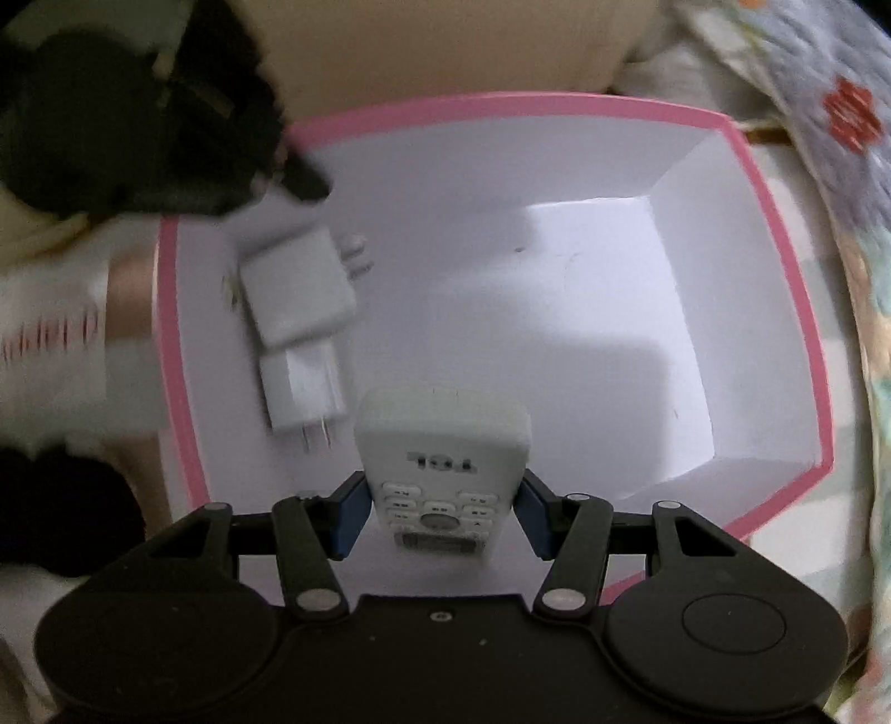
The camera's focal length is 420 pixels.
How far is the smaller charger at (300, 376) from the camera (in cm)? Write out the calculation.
True size ~ 4.7 cm
Edge pixels: (294, 346), (312, 429)
Size in the image = sqrt((312 - 294)**2 + (429 - 346)**2) = 85 px
Distance from the camera = focal length * true size / size in the image = 420 * 4.7 / 85 = 23.2 cm
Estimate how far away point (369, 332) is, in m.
0.23
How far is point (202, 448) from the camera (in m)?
0.14
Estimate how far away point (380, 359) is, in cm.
23.1
